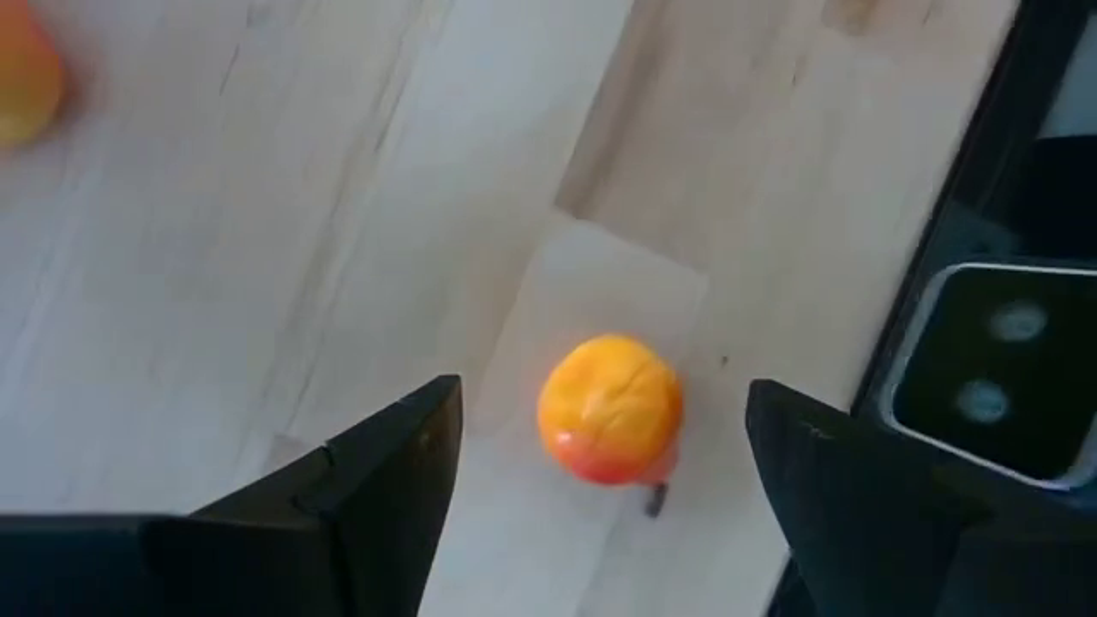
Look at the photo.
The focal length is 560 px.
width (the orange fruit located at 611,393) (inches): 1
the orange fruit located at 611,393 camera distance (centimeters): 11
